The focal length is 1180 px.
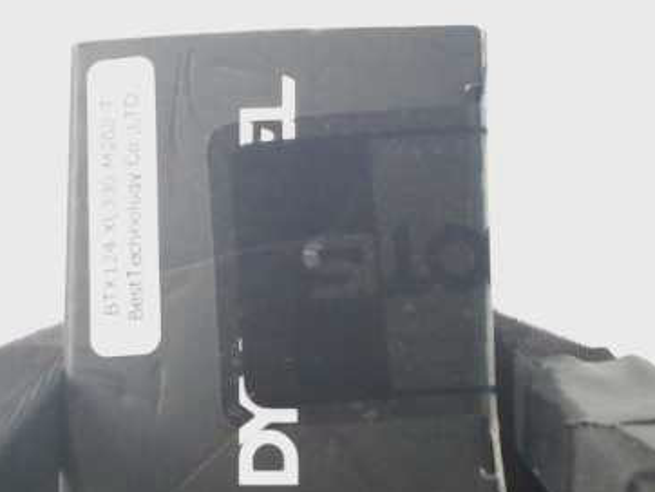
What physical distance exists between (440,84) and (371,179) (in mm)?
14

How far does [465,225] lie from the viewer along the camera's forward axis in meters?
0.13

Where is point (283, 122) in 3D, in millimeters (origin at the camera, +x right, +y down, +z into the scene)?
(-5, -14, 134)

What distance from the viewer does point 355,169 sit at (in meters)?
0.13

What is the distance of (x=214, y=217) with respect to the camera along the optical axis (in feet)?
0.43

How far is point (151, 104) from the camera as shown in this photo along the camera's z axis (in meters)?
0.14

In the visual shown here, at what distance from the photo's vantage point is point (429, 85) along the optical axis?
13.5 cm

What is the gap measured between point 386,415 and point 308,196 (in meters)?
0.03

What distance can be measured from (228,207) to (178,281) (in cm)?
1.0

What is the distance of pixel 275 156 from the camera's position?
13.4 centimetres

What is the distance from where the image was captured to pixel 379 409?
0.13m

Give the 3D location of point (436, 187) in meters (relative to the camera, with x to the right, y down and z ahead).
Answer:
(0.012, -0.006, 0.132)

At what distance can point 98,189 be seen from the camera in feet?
0.44

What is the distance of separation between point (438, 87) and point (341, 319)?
0.03 meters

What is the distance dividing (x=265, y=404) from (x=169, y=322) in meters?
0.01

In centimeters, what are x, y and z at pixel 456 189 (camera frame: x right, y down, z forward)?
(1.4, -0.6, 13.2)

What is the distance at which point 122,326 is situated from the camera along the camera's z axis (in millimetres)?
130

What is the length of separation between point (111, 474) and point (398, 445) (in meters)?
0.03
